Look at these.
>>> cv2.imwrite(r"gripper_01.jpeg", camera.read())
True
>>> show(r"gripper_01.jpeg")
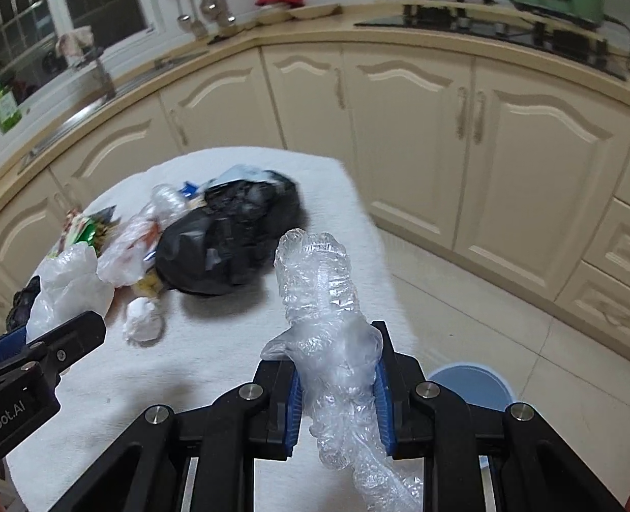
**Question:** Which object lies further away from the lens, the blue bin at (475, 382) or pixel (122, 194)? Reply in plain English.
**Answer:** The blue bin at (475, 382), it's more distant.

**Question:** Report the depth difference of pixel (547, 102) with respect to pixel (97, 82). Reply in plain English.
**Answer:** Looks like -21.0 in.

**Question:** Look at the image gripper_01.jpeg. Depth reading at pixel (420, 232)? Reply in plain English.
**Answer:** I'd say 41.4 in.

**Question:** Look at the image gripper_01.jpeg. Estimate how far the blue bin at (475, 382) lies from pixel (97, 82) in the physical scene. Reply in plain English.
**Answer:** Around 68.7 in.

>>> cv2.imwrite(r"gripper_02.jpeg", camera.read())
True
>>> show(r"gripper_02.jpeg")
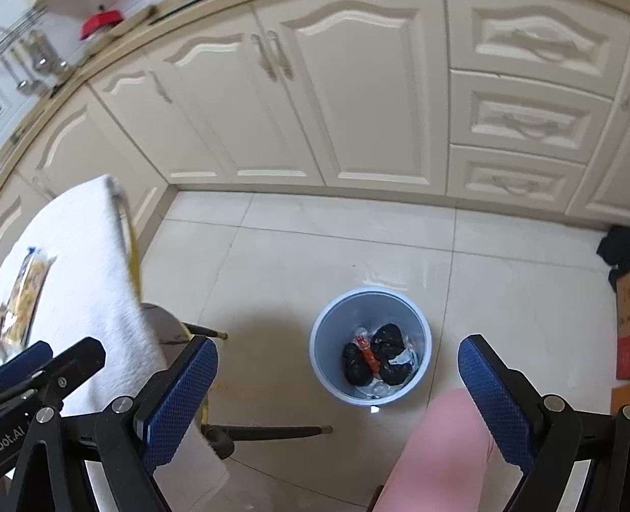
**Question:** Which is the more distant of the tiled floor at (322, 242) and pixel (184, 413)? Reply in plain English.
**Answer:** I think the tiled floor at (322, 242).

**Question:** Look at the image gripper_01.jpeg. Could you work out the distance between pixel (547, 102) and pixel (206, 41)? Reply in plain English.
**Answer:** Straight line: 58.4 in.

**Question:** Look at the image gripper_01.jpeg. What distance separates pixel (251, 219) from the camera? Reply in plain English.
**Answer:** Looks like 9.5 in.

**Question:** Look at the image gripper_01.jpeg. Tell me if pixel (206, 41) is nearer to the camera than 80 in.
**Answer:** Yes

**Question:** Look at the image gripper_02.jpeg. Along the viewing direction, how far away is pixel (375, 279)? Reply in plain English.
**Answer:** 36.4 in or so.

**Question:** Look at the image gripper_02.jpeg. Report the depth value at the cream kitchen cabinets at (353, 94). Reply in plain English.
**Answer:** It's roughly 26.6 in from the lens.

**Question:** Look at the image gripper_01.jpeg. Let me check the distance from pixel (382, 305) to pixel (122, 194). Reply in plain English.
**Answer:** approx 17.3 in

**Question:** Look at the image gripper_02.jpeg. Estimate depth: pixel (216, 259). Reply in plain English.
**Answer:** The depth is 44.9 in.

